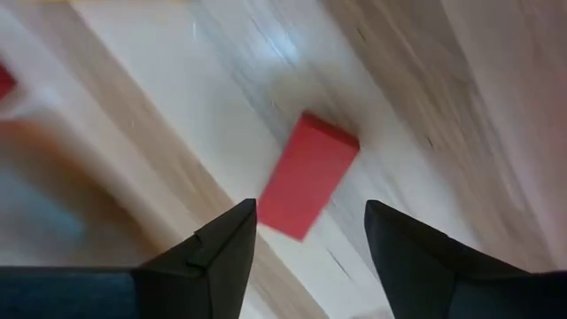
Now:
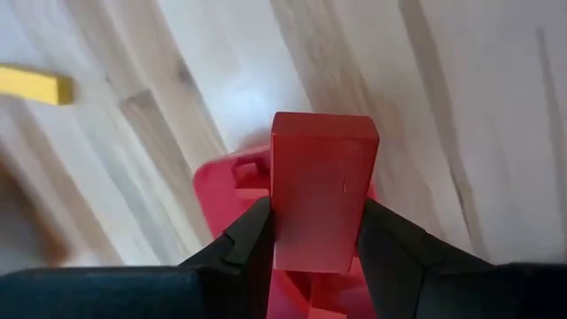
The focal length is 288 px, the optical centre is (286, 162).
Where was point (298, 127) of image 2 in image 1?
moved
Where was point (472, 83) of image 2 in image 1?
out of view
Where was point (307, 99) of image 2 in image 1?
out of view
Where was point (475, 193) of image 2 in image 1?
out of view
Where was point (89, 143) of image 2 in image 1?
[249, 106]
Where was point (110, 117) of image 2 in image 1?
[294, 32]
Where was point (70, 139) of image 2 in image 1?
[207, 107]
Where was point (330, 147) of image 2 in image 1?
moved
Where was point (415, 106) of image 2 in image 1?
out of view
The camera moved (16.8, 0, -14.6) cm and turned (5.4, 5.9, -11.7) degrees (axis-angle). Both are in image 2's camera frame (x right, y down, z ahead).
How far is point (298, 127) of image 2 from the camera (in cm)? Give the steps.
In image 1: it moved, so can't triangulate
Depth: about 8.0 cm
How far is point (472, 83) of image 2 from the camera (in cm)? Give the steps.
In image 1: out of view, so can't triangulate
Depth: about 22.1 cm
